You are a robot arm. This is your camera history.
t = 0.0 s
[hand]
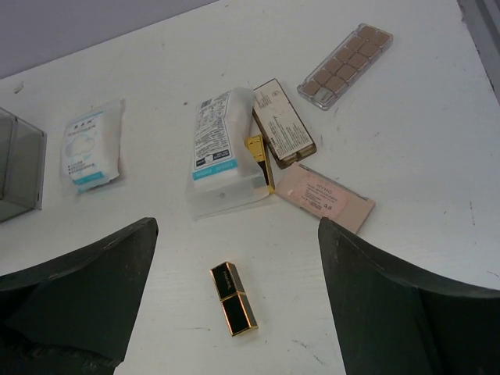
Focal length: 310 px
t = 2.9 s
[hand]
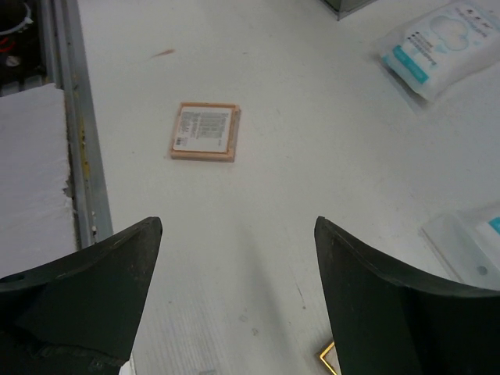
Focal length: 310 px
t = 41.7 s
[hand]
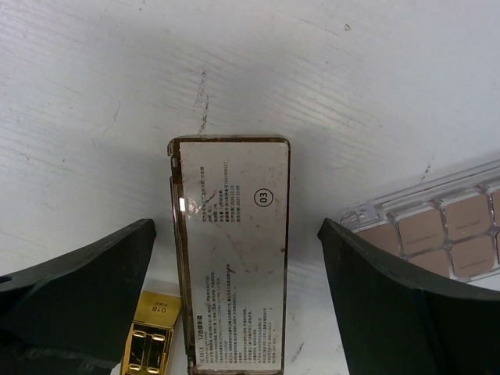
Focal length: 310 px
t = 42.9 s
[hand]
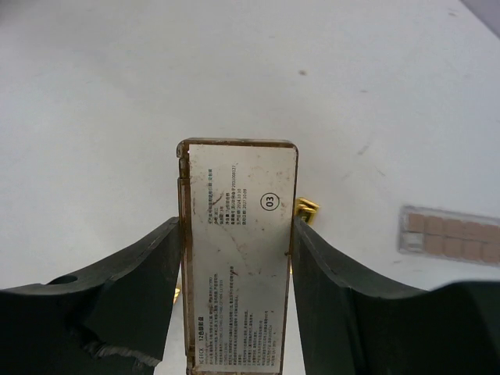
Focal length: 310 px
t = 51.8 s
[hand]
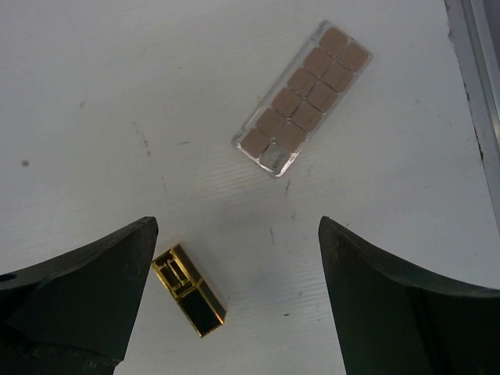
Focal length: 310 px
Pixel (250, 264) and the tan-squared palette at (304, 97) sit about 0.147 meters from each other.
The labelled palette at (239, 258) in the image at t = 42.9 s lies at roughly 0.142 meters from the camera.
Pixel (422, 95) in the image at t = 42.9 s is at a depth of 0.354 meters.
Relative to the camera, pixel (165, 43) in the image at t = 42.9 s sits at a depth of 0.349 meters.
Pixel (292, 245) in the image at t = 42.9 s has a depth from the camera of 0.143 meters.
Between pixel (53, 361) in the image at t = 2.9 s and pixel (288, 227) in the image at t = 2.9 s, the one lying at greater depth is pixel (288, 227) in the image at t = 2.9 s.
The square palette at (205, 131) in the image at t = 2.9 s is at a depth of 0.339 meters.
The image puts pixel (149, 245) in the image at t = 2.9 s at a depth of 0.134 meters.
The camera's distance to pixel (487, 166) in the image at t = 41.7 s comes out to 0.140 meters.
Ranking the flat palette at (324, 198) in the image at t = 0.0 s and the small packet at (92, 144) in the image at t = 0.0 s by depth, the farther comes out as the small packet.
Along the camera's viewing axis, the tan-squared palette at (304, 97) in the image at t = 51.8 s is 0.252 meters out.
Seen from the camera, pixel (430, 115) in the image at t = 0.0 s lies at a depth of 0.341 meters.
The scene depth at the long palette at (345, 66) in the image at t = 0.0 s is 0.394 meters.
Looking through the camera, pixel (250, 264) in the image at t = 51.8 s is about 0.263 meters away.
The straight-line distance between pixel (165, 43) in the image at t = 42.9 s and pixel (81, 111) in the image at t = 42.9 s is 0.122 meters.
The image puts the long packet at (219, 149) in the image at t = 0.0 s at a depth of 0.365 meters.
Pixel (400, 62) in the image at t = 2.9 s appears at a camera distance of 0.344 meters.
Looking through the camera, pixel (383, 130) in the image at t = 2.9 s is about 0.339 meters away.
